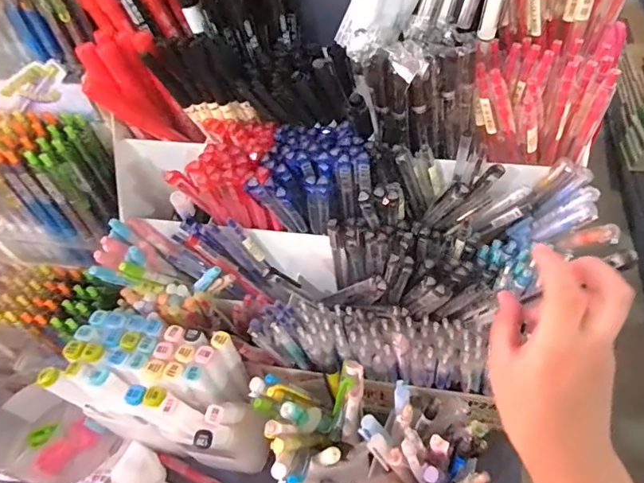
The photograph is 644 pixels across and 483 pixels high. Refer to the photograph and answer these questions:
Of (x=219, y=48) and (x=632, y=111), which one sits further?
(x=632, y=111)

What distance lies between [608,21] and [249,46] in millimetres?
266

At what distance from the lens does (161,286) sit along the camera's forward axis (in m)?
0.436

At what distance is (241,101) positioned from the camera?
1.234 ft

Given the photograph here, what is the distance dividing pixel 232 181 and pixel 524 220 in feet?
0.779

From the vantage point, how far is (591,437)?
0.826 ft

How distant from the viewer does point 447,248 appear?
0.360 meters

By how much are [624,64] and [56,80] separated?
236.6 centimetres

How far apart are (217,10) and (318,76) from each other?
0.095 metres

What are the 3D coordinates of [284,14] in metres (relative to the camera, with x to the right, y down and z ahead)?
(-0.028, -0.180, 0.362)

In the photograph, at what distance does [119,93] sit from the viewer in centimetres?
38.7

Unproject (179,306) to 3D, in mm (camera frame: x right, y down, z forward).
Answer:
(-129, 60, 423)

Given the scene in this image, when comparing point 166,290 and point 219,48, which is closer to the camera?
point 219,48

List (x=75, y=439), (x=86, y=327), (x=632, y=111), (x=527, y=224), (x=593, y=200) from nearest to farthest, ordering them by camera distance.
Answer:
(x=593, y=200), (x=527, y=224), (x=86, y=327), (x=75, y=439), (x=632, y=111)

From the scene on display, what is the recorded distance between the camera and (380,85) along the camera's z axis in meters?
0.317

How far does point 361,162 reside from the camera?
328 mm

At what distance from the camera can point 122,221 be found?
1.441 ft

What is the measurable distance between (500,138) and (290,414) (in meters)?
0.268

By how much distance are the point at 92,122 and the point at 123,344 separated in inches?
7.70

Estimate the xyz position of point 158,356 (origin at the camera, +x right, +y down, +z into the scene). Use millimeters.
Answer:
(-131, 93, 373)

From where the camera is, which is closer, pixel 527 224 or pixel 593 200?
pixel 593 200

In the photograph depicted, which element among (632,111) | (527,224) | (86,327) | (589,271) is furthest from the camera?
(632,111)

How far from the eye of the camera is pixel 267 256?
0.434m
